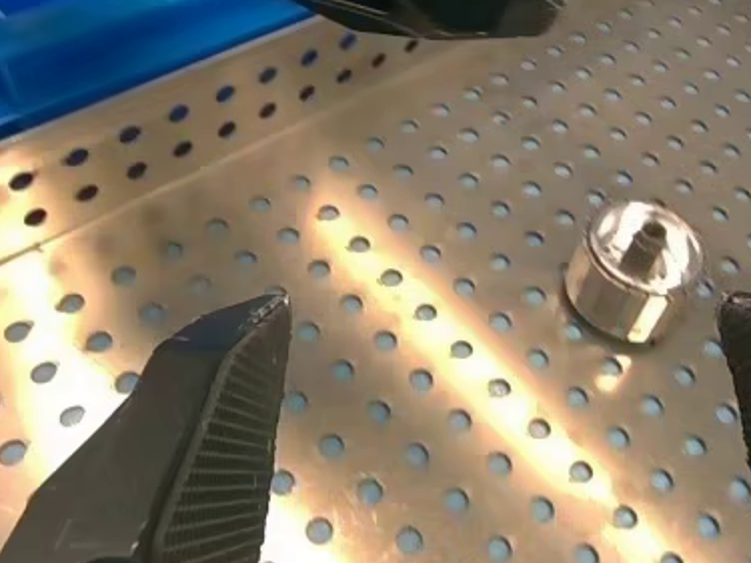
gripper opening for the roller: 3.4 cm.
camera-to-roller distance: 22.4 cm.
